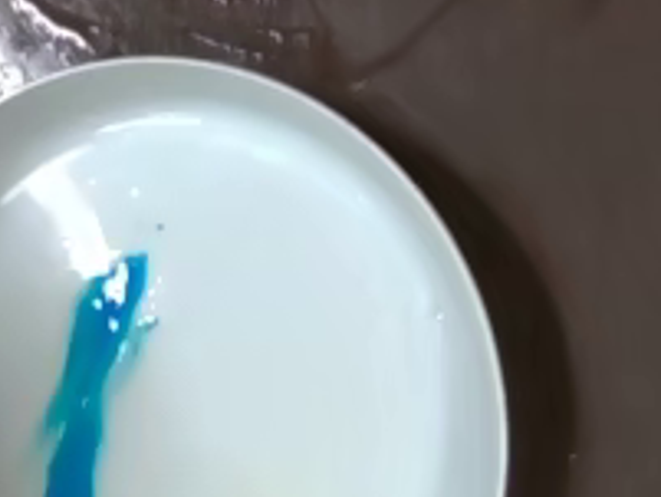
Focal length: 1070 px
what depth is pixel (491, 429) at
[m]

Somewhere near 0.247 m.

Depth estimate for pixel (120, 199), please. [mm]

284 mm from the camera.

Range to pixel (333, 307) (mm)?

Approximately 267 mm.

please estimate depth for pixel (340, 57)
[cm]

27.4 cm, roughly.

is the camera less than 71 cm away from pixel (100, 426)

yes

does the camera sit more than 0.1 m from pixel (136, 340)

yes

